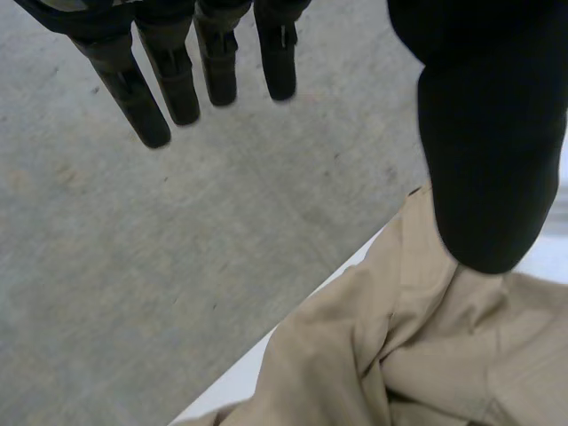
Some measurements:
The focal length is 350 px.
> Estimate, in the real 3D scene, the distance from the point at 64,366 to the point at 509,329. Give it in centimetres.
59.7 cm.
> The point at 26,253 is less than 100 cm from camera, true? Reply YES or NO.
YES.
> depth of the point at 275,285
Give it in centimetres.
62.7 cm.
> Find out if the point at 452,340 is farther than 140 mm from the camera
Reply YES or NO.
YES.
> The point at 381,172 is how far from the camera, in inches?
27.1 in.
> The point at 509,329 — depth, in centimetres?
30.6 cm.
